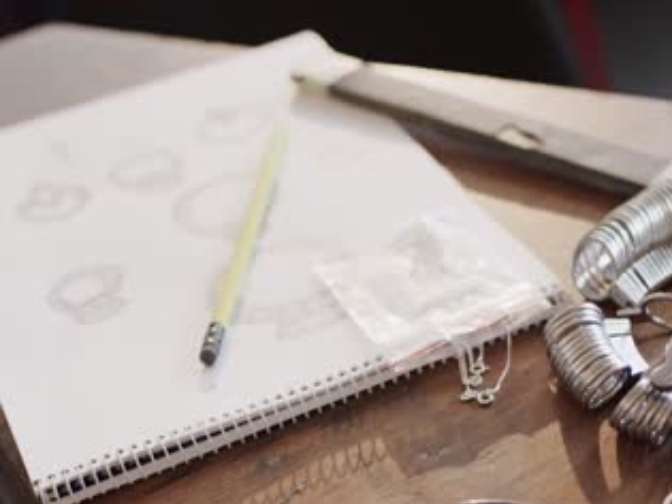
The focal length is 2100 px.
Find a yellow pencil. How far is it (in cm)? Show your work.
Pixel: (244, 246)
Edge pixels: (205, 364), (284, 127)
Size in the image = sqrt((284 - 205)**2 + (364 - 127)**2) = 250 px
Real size ~ 10.3 cm
Distance = focal length * real size / size in the image = 2100 * 10.3 / 250 = 86.5 cm
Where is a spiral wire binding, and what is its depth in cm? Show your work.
Pixel: (229, 428)
Edge pixels: (37, 496), (562, 300)
Size in the image = sqrt((562 - 37)**2 + (496 - 300)**2) = 560 px
Real size ~ 20.6 cm
Distance = focal length * real size / size in the image = 2100 * 20.6 / 560 = 77.2 cm
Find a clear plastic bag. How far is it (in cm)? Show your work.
Pixel: (432, 293)
Edge pixels: (327, 287), (549, 302)
Size in the image = sqrt((549 - 327)**2 + (302 - 287)**2) = 223 px
Real size ~ 8.8 cm
Distance = focal length * real size / size in the image = 2100 * 8.8 / 223 = 82.9 cm
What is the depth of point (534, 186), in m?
0.899
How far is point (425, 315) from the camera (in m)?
0.817
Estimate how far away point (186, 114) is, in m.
0.979
